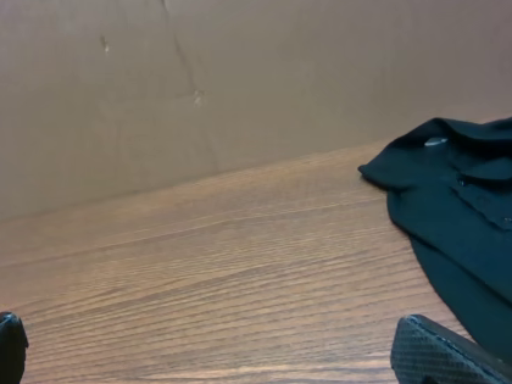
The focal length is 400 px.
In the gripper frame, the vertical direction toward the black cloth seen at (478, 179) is down.
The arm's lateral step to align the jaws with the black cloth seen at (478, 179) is 26.6 cm right.
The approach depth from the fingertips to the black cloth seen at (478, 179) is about 28.8 cm.
